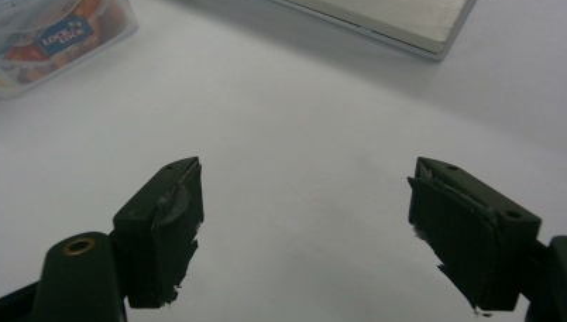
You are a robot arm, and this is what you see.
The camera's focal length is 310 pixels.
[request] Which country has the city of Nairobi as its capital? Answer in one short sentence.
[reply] Nairobi is the capital of Kenya.
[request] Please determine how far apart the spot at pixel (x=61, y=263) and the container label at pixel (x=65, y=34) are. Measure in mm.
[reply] 216
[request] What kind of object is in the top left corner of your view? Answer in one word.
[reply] Container
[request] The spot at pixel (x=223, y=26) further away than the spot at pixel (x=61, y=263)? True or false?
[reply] true
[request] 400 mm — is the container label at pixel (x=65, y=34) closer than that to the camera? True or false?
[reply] true
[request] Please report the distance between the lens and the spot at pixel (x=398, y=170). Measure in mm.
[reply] 180
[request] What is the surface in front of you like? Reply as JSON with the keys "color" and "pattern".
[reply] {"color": "white", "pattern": "plain"}
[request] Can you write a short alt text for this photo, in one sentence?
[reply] Two dark gripper fingers reach over a mostly empty white surface, with other items at the top edge of the view.
